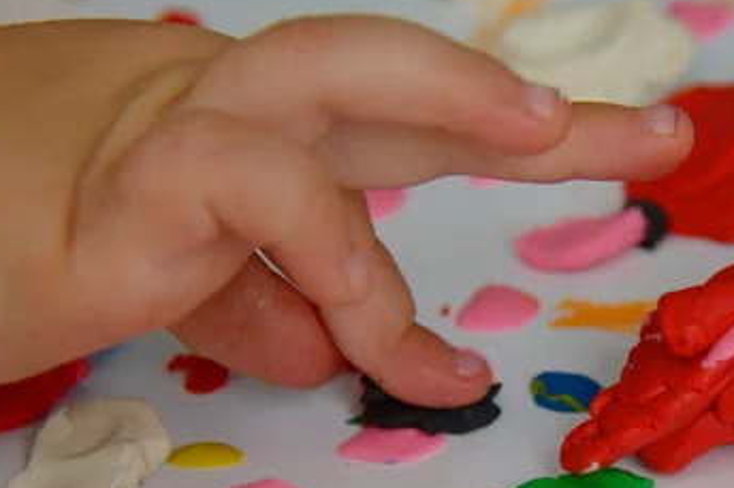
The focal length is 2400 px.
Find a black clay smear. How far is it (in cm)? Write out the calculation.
Location: (425, 416)
Edge pixels: (361, 410), (498, 416)
Apparent size = √((498 − 361)² + (416 − 410)²) = 137 px
Real size ≈ 1.6 cm
Depth = focal length × real size ÷ apparent size = 2400 × 1.6 ÷ 137 = 28.0 cm
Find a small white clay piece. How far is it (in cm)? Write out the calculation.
Location: (600, 50)
Edge pixels: (496, 47), (694, 52)
Apparent size = √((694 − 496)² + (52 − 47)²) = 198 px
Real size ≈ 2.9 cm
Depth = focal length × real size ÷ apparent size = 2400 × 2.9 ÷ 198 = 35.2 cm
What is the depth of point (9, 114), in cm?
26.7
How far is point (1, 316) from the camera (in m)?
0.263
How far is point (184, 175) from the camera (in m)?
0.252
